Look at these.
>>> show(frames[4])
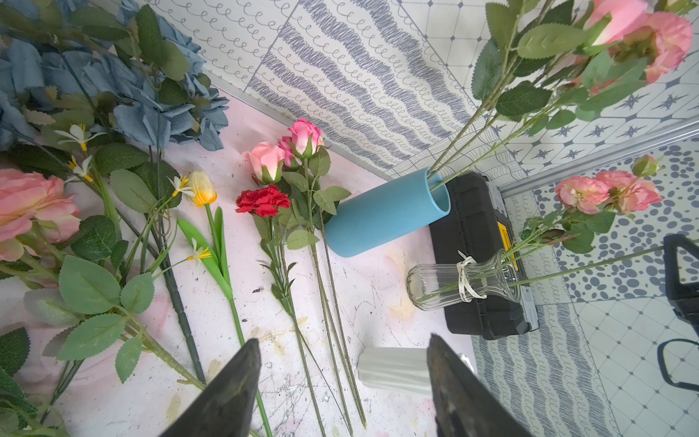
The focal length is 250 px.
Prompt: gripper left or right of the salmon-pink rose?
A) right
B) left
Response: B)

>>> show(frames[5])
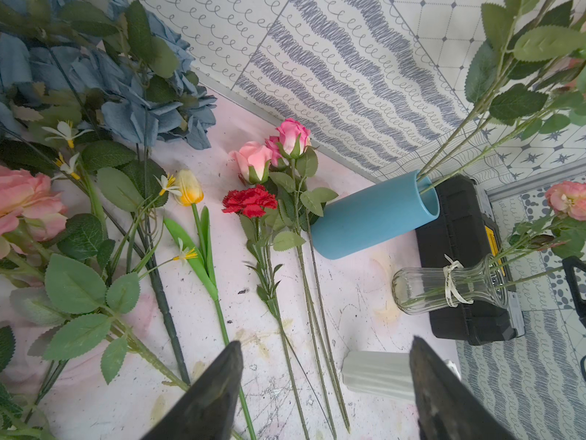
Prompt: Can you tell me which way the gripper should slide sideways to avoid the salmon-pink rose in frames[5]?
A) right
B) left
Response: A)

